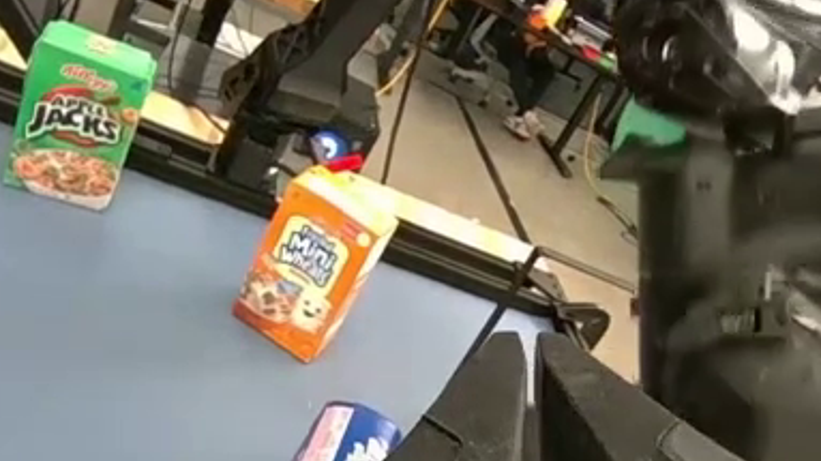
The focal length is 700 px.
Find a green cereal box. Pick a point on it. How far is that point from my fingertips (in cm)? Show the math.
Where the fingertips would meet: pixel (543, 371), depth ≈ 10.9 cm
Green cereal box: pixel (86, 84), depth ≈ 51.1 cm
Forward = object depth − fingertip depth = 51.1 − 10.9 = 40.2 cm
Right of the fingertips ≈ -29.7 cm
Down from the fingertips ≈ -14.3 cm
Total distance = √(forward² + right² + down²) = √(40.2² + (-29.7)² + (-14.3)²) = 52.0 cm
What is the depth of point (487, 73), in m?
4.328
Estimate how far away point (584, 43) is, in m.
4.139
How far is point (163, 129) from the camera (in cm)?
66.2
